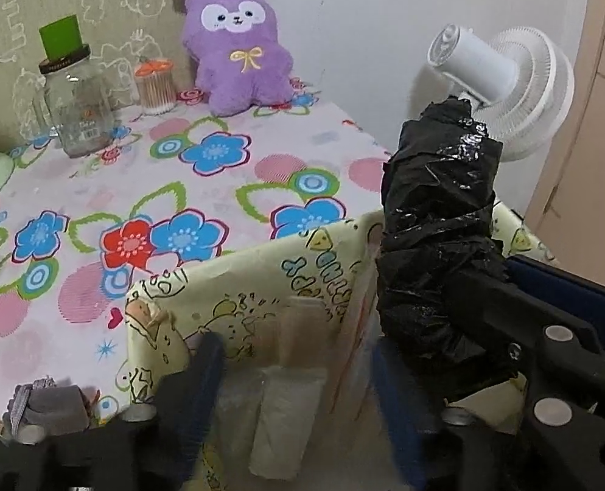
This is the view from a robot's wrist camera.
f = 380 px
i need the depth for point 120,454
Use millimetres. The camera is 62 mm from point 120,454.
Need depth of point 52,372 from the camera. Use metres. Point 52,372 sits about 0.219 m away.
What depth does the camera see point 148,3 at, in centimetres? Close to 44.7 cm.
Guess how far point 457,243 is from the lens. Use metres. 0.118 m, roughly.
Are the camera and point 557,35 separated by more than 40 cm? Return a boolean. true
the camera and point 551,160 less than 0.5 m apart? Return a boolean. false
